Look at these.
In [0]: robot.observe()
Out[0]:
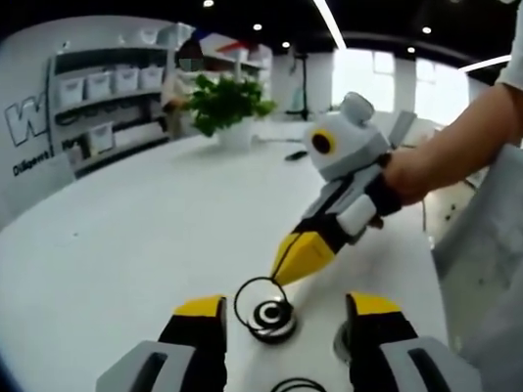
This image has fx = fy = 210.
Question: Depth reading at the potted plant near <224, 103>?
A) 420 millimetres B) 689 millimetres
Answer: B

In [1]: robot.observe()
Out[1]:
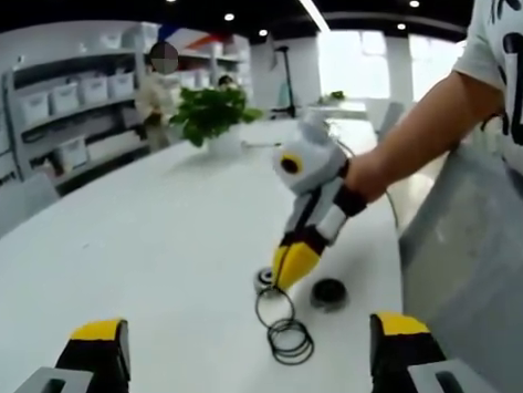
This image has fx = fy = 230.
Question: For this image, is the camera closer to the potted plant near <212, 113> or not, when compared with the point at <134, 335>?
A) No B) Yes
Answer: A

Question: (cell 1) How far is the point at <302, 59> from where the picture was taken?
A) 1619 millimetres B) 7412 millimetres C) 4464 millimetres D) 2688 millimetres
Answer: C

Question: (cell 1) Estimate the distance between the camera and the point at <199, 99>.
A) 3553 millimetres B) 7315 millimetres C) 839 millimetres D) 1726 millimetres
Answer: C

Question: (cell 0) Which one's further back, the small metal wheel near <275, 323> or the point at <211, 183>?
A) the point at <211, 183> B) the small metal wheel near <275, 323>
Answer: A

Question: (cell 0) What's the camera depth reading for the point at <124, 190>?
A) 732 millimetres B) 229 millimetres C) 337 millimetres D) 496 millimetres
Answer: D

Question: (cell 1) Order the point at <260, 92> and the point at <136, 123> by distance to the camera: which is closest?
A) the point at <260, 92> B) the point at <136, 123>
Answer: B

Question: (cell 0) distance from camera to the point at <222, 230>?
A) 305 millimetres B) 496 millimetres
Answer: A

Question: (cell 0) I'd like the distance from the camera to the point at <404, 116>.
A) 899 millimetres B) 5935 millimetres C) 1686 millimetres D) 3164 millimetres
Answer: A

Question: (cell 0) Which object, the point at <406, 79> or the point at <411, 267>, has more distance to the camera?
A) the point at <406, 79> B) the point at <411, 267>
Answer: A

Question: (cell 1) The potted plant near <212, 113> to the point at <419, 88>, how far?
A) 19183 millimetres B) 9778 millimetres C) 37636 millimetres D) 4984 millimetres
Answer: D

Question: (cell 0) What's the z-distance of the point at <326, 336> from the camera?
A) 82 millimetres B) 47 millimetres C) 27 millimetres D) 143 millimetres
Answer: D

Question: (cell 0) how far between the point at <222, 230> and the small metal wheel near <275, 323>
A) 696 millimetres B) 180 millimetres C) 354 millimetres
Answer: B

